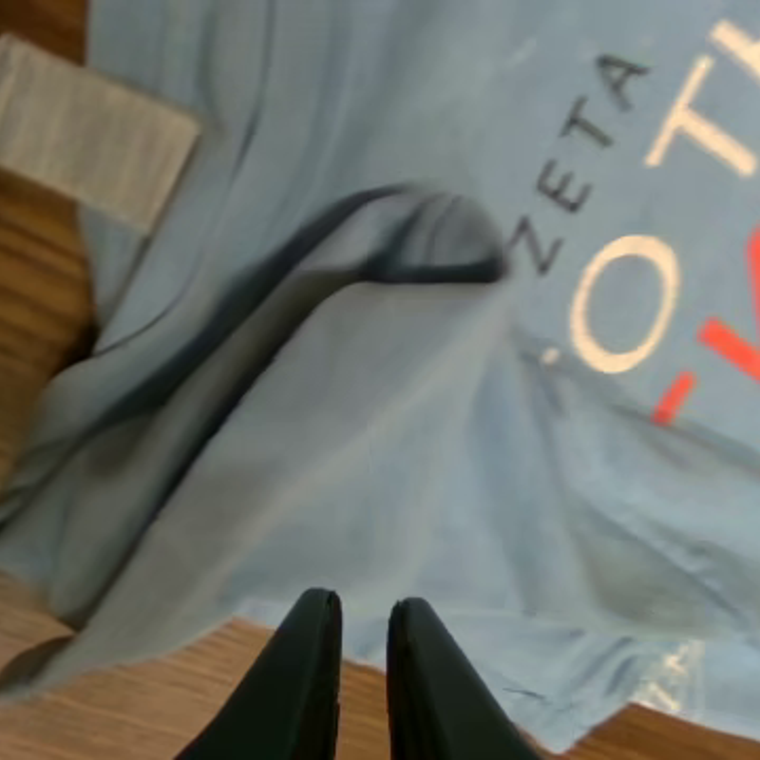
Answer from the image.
From the end effector fingertips to the cloth seen at (666, 446) it is one hundred fifty-two millimetres.
